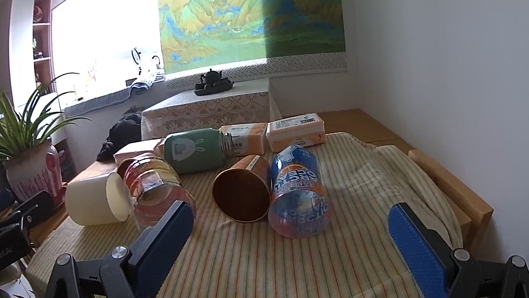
### Ignore everything else; how wide is the green bottle at 198,150?
A. 614mm
B. 304mm
C. 151mm
D. 75mm
D. 75mm

### How far are the brown paper cup at 241,189 and the green bottle at 198,150 from each other?
A. 24mm
B. 146mm
C. 44mm
D. 80mm
B. 146mm

### When you look at this photo, can you tell me which of the two, the brown paper cup at 241,189 or the green bottle at 198,150, is positioned farther away from the camera that took it?
A. the brown paper cup
B. the green bottle
B. the green bottle

